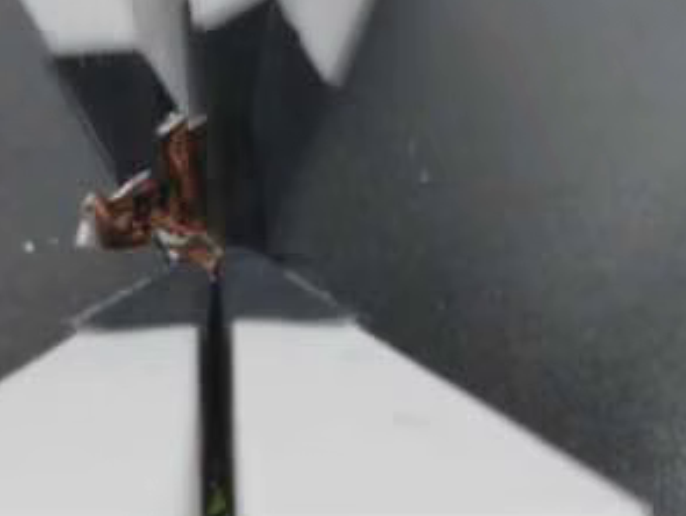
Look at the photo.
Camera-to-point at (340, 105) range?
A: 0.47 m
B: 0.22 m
A
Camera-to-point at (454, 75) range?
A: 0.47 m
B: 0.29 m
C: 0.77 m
A
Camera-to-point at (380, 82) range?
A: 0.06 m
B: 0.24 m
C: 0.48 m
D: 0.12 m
C
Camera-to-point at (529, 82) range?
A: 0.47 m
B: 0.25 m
A
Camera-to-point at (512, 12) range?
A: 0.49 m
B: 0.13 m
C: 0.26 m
A
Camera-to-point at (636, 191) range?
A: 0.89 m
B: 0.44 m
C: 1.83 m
B
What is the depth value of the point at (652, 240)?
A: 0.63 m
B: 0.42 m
B
